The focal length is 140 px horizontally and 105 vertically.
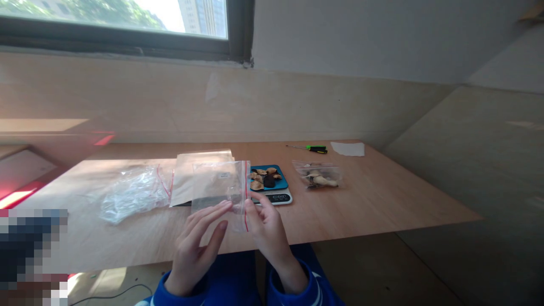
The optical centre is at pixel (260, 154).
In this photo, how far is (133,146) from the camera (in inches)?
22.20

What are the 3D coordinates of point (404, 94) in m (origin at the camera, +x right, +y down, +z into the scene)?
(0.645, -0.354, 0.606)

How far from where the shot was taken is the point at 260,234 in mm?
191

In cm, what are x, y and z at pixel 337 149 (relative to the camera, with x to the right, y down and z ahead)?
(37.3, -2.9, 65.5)

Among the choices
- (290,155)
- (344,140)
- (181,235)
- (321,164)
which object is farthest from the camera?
(344,140)

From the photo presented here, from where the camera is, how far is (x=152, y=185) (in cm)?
39.0

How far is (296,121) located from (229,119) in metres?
0.29

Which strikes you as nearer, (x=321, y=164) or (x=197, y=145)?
(x=321, y=164)

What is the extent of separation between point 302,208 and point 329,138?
0.51 meters

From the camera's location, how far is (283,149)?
62.5 cm

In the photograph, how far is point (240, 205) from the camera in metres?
0.24

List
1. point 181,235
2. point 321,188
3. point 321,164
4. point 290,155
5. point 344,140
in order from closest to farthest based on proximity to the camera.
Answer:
point 181,235 → point 321,188 → point 321,164 → point 290,155 → point 344,140

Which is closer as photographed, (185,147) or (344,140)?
(185,147)

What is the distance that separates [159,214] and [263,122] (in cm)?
53.0

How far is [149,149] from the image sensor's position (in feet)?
1.93

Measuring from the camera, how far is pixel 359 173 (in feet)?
1.68

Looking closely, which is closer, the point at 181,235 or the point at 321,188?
the point at 181,235

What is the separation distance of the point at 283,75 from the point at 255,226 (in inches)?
22.52

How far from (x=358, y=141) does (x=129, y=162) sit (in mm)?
1047

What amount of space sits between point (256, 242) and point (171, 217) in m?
0.26

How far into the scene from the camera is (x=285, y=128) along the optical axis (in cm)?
62.4

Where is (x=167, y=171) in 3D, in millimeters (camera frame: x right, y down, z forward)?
(-312, 79, 457)

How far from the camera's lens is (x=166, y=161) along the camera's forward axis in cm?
51.0
